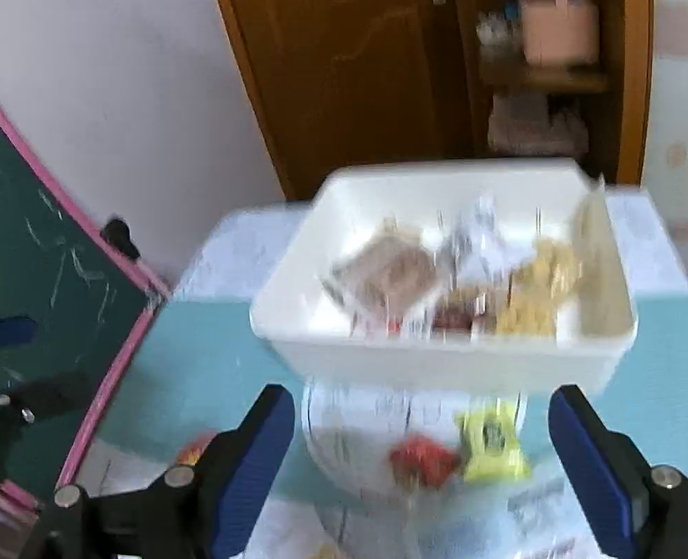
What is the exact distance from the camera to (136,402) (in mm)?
454

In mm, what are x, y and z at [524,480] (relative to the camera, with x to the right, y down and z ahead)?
(121, 143, 253)

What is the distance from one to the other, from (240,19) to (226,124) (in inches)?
16.54

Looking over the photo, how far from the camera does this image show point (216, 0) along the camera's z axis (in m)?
1.306

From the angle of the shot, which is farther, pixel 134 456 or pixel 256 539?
pixel 134 456

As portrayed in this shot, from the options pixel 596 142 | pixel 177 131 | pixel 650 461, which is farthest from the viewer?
pixel 177 131

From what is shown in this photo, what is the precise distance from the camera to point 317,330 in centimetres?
44.9

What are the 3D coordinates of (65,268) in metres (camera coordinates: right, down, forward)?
(-0.534, -0.019, 0.678)

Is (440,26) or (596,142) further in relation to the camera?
(440,26)

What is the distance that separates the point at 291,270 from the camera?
0.426 metres

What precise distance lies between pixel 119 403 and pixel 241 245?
0.292 metres

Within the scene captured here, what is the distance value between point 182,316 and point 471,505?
436 mm

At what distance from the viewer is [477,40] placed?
3.860 feet

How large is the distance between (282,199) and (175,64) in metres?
0.818

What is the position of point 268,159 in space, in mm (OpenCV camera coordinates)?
(-335, -511, 1761)

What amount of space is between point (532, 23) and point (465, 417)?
32.95 inches

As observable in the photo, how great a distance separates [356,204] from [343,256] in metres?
0.067

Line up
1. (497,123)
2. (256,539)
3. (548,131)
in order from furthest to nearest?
1. (497,123)
2. (548,131)
3. (256,539)

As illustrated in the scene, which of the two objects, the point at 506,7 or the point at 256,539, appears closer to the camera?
the point at 256,539

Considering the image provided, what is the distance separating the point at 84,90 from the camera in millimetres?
899

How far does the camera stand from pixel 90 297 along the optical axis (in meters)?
0.709

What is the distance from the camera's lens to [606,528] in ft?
0.203

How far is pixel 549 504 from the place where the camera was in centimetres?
22.7
